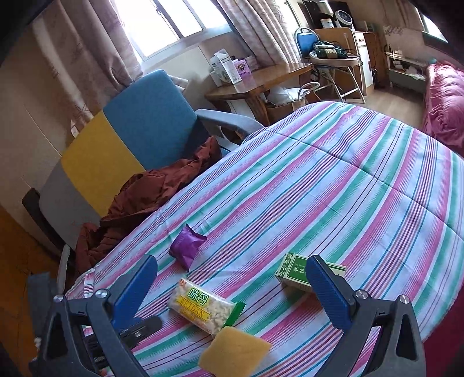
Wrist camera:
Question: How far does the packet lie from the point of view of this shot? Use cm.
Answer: 19.1

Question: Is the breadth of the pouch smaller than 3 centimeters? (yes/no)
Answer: no

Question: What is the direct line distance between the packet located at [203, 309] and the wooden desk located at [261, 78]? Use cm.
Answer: 98.3

